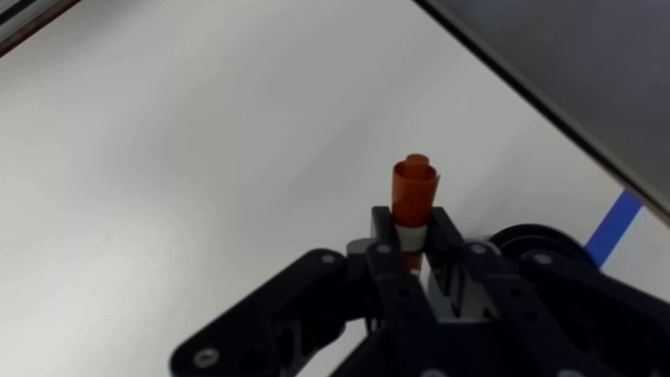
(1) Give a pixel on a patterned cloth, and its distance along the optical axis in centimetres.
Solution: no patterned cloth in view
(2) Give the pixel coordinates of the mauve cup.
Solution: not in this picture
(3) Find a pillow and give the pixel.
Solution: no pillow visible
